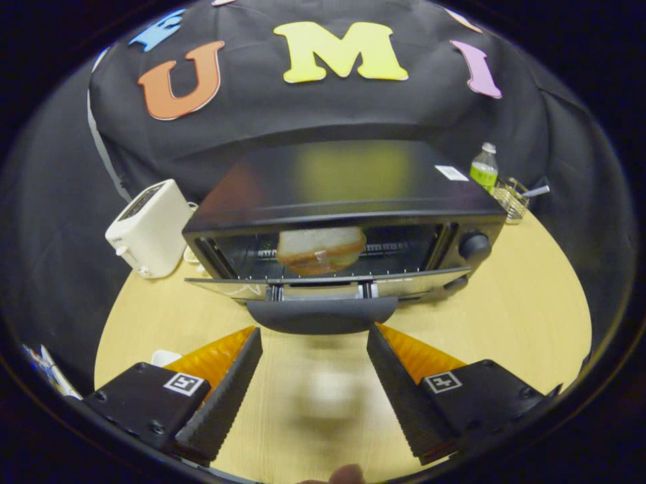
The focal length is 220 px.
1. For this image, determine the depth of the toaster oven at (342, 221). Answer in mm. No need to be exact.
162 millimetres
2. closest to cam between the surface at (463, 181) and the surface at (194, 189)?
The surface at (463, 181)
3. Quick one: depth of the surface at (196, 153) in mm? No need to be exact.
546 millimetres
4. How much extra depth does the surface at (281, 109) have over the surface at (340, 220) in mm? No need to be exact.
334 millimetres
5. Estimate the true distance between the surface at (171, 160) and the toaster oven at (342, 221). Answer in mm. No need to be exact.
706 millimetres
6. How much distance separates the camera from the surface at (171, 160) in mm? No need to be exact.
542 millimetres
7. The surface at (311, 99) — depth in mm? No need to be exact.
484 millimetres
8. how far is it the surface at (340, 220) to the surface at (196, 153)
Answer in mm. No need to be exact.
640 millimetres
